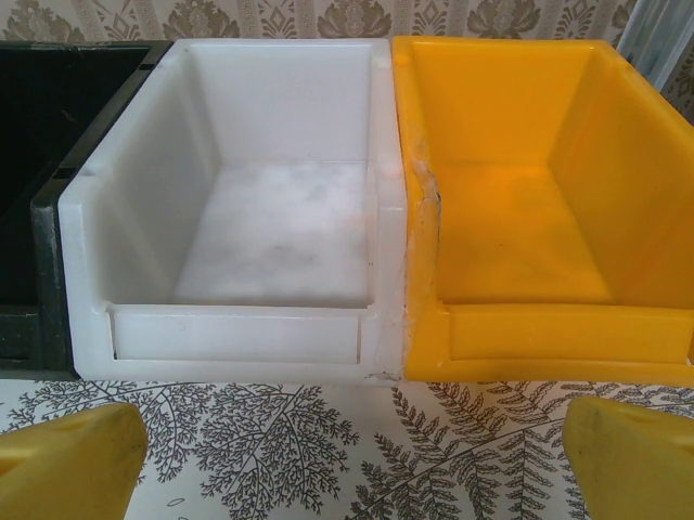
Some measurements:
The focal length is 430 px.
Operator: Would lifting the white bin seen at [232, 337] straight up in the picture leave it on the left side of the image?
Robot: yes
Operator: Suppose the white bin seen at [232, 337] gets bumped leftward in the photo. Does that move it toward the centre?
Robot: no
